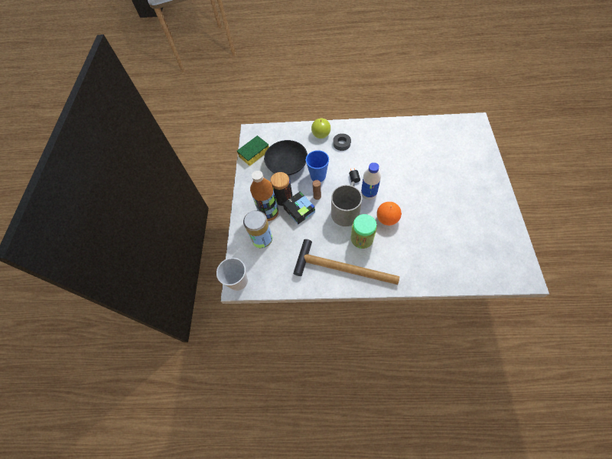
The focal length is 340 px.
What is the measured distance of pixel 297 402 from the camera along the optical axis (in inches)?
54.05

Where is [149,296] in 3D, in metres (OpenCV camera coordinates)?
(-0.554, 0.237, 1.191)

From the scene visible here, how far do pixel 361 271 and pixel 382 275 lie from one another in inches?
2.35

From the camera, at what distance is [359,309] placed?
1534 millimetres

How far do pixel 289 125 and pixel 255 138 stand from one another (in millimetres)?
150

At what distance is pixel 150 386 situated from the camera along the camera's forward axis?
4.708ft

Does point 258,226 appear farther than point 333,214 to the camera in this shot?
No

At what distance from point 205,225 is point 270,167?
77.2 cm

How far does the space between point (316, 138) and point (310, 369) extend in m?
0.947

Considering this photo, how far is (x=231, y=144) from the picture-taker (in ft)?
6.714

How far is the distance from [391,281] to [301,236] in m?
0.301

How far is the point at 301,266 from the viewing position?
969mm

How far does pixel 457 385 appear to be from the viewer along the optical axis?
4.488 ft

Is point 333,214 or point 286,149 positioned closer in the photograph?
point 333,214

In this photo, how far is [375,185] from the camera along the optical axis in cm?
102.1

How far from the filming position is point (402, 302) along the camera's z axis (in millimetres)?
1537

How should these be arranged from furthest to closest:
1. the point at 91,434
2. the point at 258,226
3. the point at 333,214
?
the point at 91,434 > the point at 333,214 > the point at 258,226

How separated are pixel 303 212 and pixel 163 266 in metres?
0.633

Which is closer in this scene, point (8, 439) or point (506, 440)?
point (506, 440)

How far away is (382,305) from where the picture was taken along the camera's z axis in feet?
5.040

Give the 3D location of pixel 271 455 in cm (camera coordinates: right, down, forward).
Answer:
(-13.1, 86.9, 129.4)

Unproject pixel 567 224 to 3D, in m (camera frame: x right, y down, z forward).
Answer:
(1.295, -0.025, 1.668)

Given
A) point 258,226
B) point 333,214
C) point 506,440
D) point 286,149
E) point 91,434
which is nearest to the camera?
point 258,226
